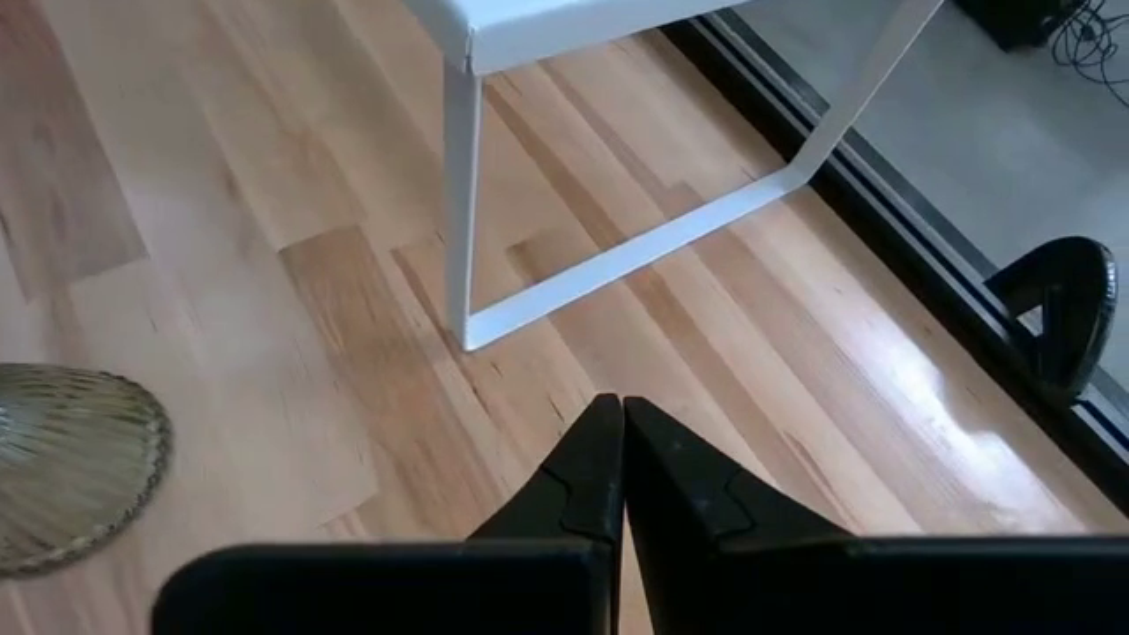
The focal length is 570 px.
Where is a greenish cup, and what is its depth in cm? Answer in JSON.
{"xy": [73, 463], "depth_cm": 17.4}
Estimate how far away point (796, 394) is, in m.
0.27
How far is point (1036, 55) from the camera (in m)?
2.21
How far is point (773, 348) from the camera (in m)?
0.28
